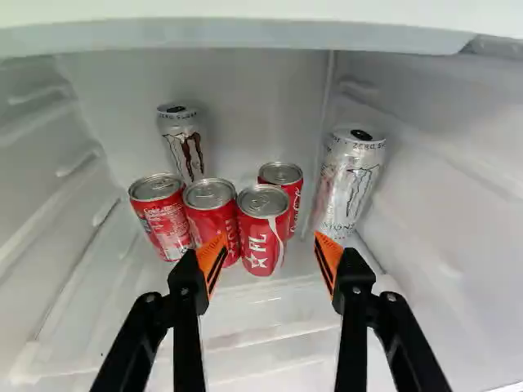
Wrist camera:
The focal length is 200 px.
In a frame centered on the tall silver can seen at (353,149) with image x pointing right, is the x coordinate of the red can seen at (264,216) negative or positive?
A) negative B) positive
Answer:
A
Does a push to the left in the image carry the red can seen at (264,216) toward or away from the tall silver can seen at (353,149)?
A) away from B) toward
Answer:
A
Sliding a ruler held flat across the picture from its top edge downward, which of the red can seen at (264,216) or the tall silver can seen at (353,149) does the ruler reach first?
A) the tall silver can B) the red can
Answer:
A
